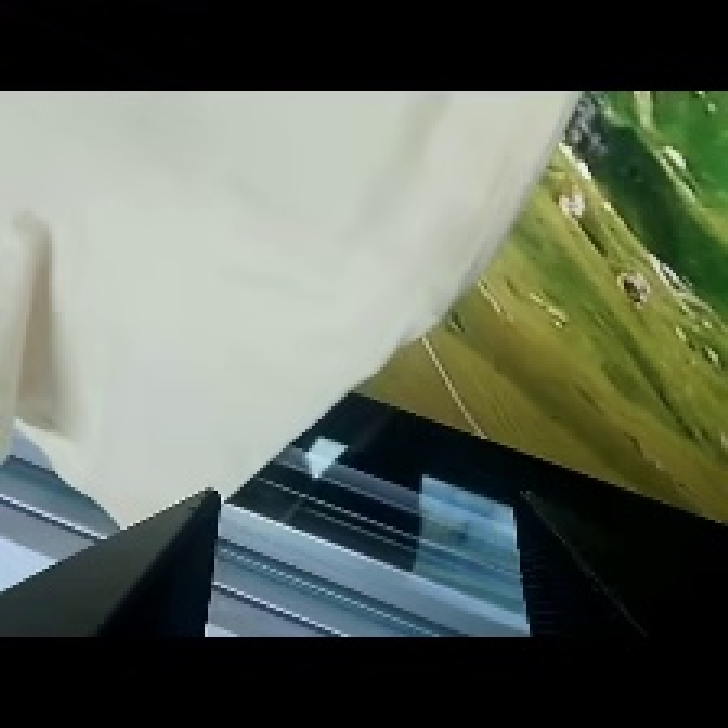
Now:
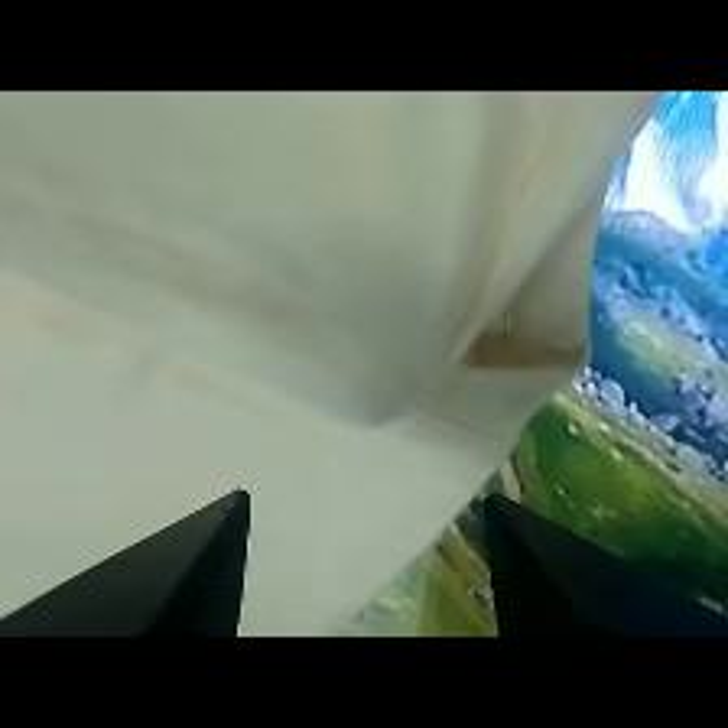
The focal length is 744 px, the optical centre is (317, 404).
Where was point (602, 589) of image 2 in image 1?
on the gripper
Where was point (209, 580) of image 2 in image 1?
on the gripper
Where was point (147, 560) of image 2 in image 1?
on the gripper
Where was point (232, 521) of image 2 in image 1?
on the gripper
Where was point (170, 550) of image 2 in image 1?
on the gripper
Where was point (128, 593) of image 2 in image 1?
on the gripper
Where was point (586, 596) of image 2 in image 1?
on the gripper
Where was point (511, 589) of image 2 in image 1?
on the gripper
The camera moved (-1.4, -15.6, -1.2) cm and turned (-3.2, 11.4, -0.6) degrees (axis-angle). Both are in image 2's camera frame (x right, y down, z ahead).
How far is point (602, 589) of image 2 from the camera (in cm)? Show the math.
In image 1: it moves with the camera, so can't triangulate
Depth ≈ 11.6 cm
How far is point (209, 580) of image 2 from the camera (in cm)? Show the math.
In image 1: it moves with the camera, so can't triangulate
Depth ≈ 14.4 cm
